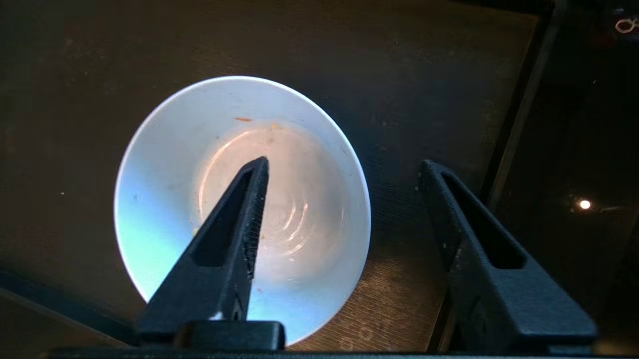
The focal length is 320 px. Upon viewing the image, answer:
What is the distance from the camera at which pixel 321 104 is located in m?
0.19

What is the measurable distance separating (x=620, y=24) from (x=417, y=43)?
0.10 meters

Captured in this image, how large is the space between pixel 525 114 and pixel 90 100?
0.27 metres

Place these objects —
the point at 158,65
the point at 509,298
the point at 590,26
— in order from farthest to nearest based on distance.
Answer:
the point at 158,65 → the point at 590,26 → the point at 509,298

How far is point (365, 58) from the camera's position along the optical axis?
17.8 centimetres

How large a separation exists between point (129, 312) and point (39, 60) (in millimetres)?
192

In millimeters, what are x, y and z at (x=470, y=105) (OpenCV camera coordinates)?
(78, -39, 166)

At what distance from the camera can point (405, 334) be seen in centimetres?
17.7

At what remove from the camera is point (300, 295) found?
0.562 ft

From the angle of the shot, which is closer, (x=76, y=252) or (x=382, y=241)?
(x=382, y=241)

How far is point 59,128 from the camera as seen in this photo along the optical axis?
0.23m

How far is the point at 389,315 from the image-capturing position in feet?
0.59

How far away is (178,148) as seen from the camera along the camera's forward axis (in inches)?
6.96

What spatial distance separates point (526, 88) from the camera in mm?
161

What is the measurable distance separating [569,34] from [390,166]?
0.360 ft

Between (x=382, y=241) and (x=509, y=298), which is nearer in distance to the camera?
(x=509, y=298)

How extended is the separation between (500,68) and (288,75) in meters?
0.11

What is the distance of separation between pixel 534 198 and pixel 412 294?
8.1 centimetres

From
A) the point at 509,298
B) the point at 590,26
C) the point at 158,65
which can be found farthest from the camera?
the point at 158,65

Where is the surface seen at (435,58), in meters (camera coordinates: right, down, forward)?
(0.061, -0.065, 0.169)

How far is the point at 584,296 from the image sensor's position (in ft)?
0.52

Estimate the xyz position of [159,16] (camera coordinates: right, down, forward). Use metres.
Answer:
(-0.104, -0.107, 0.207)

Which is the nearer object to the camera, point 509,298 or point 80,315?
point 509,298
